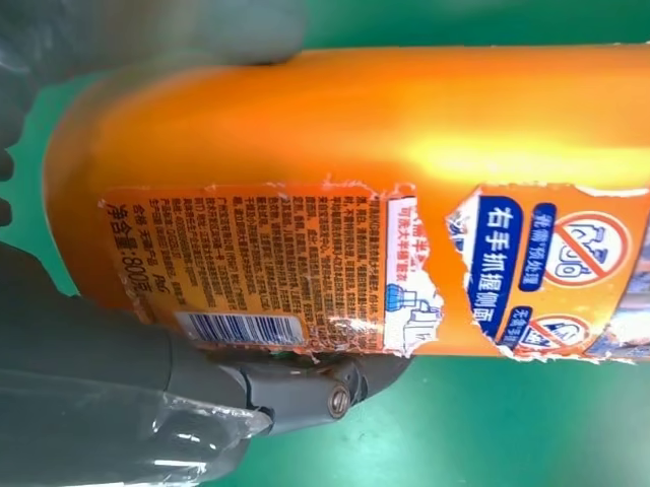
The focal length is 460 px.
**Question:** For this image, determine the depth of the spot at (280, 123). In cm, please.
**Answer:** roughly 9.6 centimetres

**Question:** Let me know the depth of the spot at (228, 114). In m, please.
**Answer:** roughly 0.097 metres

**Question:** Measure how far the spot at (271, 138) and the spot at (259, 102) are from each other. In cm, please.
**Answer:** roughly 0.8 centimetres

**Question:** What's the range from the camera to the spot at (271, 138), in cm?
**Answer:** roughly 9.7 centimetres

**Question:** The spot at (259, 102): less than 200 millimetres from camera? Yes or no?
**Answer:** yes

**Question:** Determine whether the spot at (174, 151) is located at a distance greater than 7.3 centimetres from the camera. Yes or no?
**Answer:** yes

